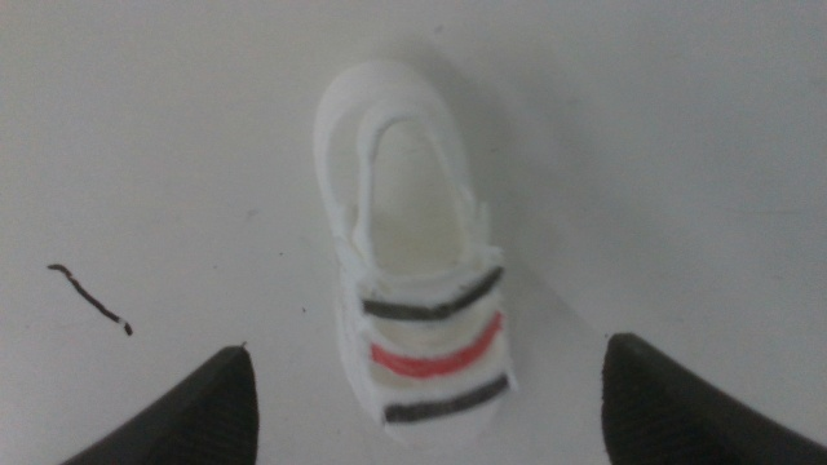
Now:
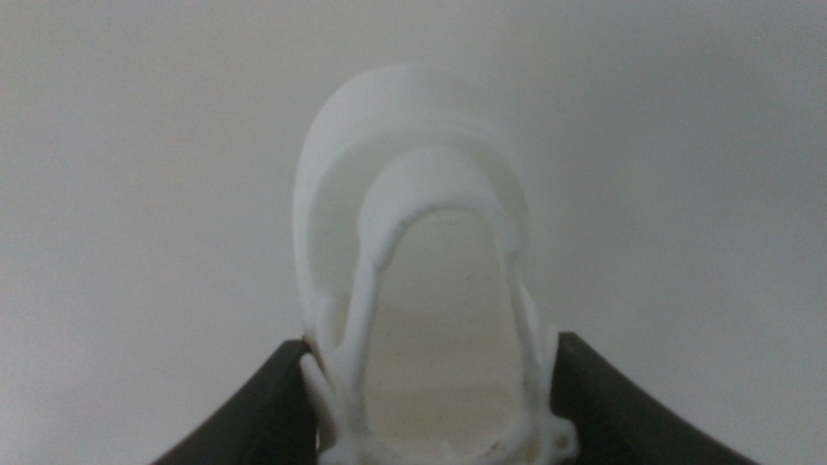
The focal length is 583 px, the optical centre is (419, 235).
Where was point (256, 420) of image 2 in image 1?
on the gripper
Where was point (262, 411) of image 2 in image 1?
on the gripper
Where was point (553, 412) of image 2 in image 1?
on the gripper
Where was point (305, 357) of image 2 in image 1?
on the gripper
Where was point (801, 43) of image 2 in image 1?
out of view
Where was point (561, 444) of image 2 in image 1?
on the gripper
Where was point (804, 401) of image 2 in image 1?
out of view
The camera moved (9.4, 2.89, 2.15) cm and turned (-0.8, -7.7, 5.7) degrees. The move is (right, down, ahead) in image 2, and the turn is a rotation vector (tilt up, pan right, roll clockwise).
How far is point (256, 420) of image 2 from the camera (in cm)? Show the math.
Same point in image 1: it moves with the camera, so can't triangulate
Depth ≈ 8.5 cm
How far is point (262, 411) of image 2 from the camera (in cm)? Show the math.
Same point in image 1: it moves with the camera, so can't triangulate
Depth ≈ 8.8 cm
